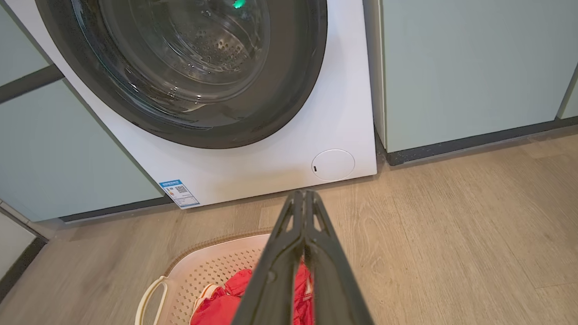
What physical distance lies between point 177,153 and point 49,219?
0.734 meters

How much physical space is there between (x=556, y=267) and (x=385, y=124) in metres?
0.423

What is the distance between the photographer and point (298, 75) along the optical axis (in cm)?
47.1

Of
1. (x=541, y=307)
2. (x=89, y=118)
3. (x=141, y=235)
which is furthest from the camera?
(x=141, y=235)

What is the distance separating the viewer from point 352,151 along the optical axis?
2.066 ft

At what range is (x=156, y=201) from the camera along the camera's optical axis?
810 millimetres

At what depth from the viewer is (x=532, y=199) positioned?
1.745ft

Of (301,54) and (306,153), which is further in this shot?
(306,153)

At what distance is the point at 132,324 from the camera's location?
594mm

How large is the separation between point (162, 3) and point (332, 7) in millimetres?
301

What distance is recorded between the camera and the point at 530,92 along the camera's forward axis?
0.535 meters

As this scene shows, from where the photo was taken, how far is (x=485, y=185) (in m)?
0.597

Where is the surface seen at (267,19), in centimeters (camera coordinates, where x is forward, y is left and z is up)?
(43.5, 3.8, 24.9)

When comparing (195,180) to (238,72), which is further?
(195,180)

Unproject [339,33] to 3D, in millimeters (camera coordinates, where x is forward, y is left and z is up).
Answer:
(451, -92, 236)

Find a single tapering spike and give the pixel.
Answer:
[302, 199]

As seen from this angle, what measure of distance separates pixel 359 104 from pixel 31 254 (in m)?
1.233

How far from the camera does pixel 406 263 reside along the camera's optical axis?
519 mm
